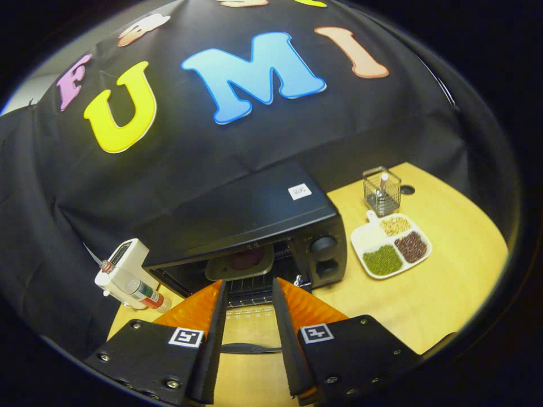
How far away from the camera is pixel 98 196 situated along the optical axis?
41.6 centimetres

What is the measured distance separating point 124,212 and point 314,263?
605 mm

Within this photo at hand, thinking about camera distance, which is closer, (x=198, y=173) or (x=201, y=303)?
(x=201, y=303)

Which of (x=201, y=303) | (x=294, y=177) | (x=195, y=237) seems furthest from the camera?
(x=294, y=177)

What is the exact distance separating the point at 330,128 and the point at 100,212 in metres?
0.818

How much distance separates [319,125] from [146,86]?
1.683 ft

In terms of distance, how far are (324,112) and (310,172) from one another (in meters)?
0.206

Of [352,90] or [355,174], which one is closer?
[352,90]

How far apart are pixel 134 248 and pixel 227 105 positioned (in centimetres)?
51.9

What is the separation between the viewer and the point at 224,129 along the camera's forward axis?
42.9cm

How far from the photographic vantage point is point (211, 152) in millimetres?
454

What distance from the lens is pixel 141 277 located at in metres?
0.370

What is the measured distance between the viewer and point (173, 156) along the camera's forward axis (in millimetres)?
440

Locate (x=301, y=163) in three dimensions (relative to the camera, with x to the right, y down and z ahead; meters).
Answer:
(0.086, -0.127, 0.499)

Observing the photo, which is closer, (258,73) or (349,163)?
(258,73)

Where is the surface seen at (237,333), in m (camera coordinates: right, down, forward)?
(-0.052, 0.279, 0.256)

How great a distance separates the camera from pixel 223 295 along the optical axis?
11.2 centimetres

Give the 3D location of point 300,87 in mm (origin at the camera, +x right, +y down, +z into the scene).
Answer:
(91, -346, 387)

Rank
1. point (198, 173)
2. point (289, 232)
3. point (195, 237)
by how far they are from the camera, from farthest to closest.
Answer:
point (198, 173), point (195, 237), point (289, 232)

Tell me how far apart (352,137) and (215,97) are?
40.3 centimetres

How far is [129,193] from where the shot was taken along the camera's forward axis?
0.451m

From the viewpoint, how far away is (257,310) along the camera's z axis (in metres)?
0.297

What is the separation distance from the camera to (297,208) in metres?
0.258
